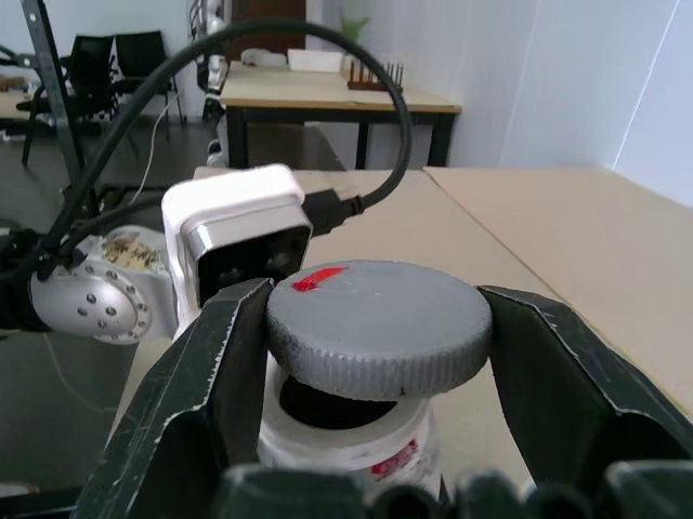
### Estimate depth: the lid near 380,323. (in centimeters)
8.5 centimeters

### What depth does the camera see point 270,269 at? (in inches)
6.1 inches

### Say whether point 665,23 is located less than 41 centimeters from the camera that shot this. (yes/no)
no

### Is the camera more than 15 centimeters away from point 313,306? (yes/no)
no

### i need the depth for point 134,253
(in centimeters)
23.4 centimeters

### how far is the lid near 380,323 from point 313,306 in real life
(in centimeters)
1.6 centimeters

